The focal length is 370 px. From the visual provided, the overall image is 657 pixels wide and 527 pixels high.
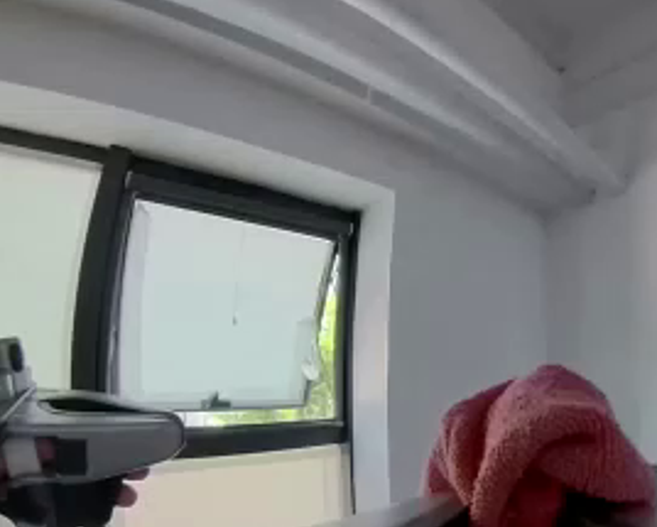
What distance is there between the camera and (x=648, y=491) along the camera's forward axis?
0.186ft

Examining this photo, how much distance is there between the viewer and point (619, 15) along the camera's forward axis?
168.0cm

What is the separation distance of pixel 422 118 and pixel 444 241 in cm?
50.0

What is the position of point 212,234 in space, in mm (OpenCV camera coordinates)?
(-456, -116, 1587)

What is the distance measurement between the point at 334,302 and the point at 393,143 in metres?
0.70

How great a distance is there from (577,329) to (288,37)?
172.9 cm

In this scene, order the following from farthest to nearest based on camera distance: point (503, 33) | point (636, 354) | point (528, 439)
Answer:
point (503, 33), point (636, 354), point (528, 439)

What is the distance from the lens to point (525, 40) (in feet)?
6.52

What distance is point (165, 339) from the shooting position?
1.54 m

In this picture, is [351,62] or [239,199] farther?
[239,199]

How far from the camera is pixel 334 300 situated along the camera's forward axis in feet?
5.42

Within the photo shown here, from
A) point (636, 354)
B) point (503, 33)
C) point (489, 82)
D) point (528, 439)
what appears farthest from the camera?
point (503, 33)

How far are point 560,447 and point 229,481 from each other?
1.51 meters

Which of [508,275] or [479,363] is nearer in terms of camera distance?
[479,363]

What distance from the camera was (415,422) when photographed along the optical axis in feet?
4.18

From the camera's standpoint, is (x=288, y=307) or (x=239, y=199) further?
(x=288, y=307)

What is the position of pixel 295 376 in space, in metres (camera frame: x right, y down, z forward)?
(-0.164, 0.491, 1.709)

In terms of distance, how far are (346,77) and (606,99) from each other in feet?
4.97

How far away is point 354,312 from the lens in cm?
155.3

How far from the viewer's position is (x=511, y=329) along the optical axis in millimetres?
1600

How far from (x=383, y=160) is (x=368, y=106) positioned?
0.685ft

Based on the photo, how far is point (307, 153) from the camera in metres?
1.33

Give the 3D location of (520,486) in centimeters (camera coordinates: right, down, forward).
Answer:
(4.1, 5.4, 7.0)
